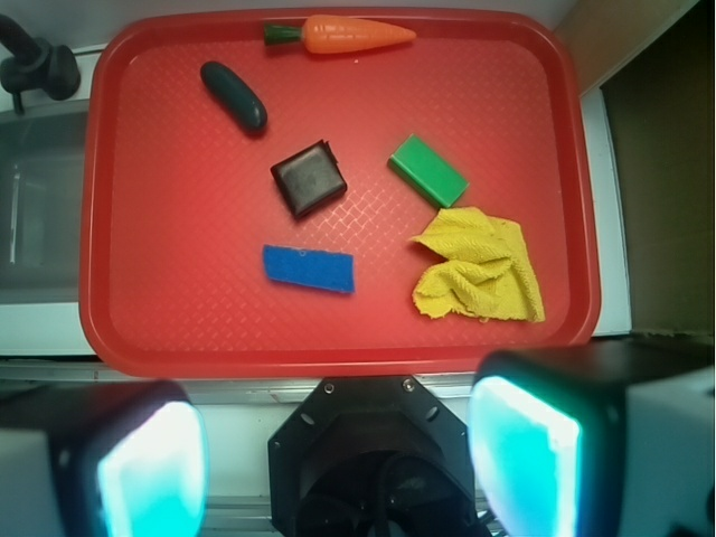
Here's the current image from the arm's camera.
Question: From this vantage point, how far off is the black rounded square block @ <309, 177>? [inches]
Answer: 10.7 inches

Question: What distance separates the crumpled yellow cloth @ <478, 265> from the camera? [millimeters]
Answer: 279 millimeters

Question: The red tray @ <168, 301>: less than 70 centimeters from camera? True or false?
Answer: true

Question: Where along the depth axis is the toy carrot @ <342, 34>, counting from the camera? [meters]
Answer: 0.284 meters

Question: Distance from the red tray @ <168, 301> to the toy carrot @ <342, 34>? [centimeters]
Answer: 25.2 centimeters

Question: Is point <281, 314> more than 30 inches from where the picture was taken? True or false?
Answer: false

